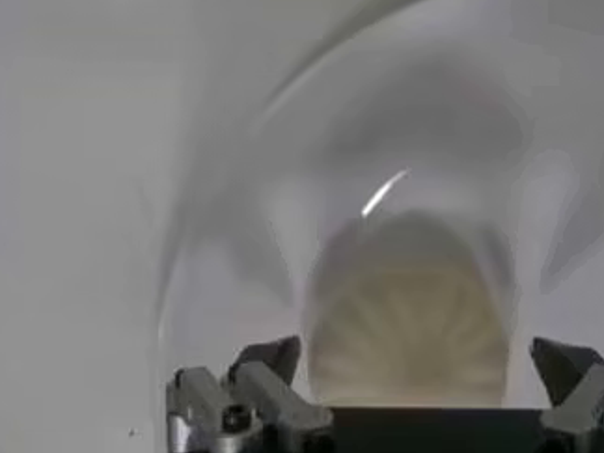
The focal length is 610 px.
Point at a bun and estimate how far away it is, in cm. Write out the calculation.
Location: (407, 323)
Edges: (312, 334), (504, 334)
Span in the image = 504 - 312 = 192 px
Actual span ~ 7.8 cm
Distance = focal length * actual span / span in the image = 610 * 7.8 / 192 = 24.8 cm
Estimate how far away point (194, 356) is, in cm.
24.0
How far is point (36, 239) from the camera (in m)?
0.238
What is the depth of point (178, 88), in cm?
23.6
